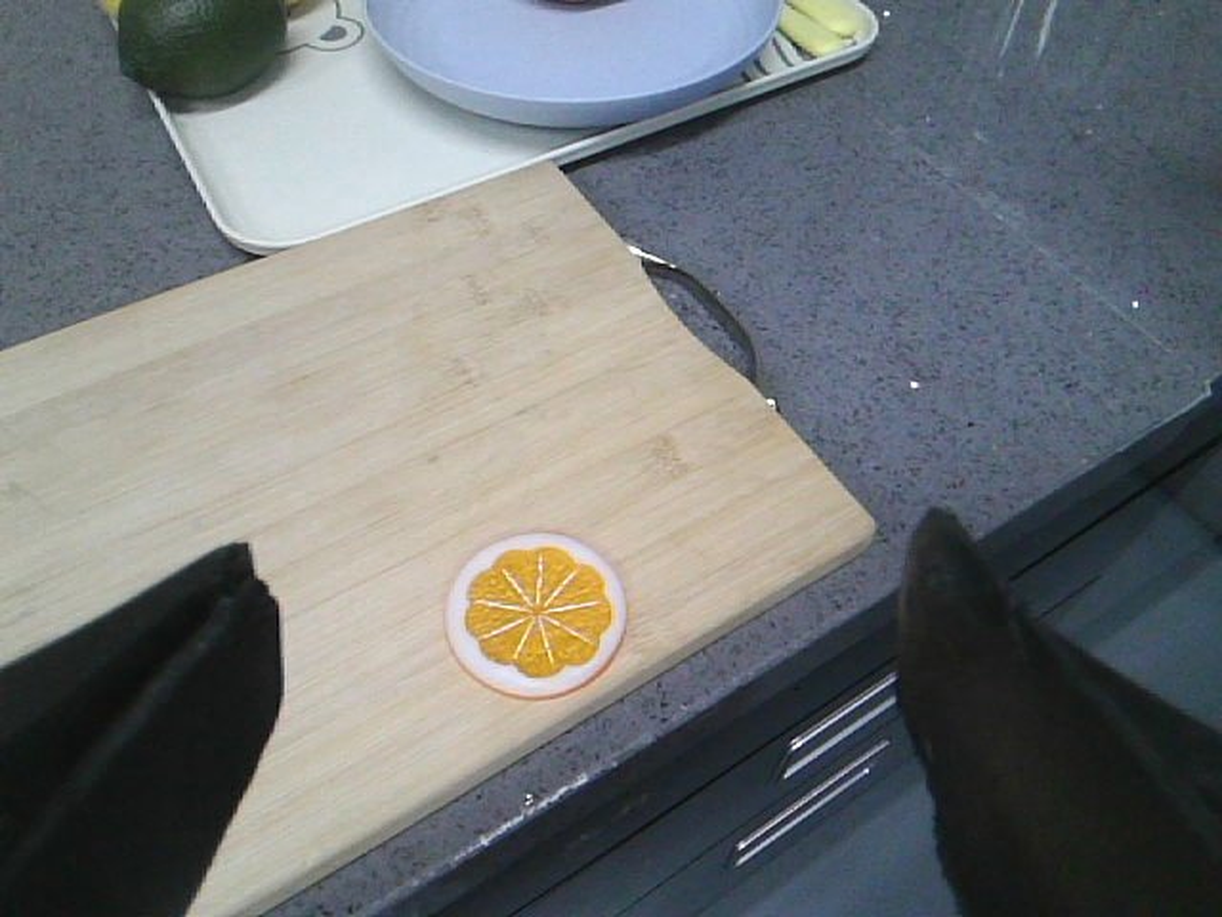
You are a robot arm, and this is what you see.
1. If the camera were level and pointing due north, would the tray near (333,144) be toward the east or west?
West.
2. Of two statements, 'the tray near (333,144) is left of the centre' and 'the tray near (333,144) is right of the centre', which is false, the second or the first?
The second.
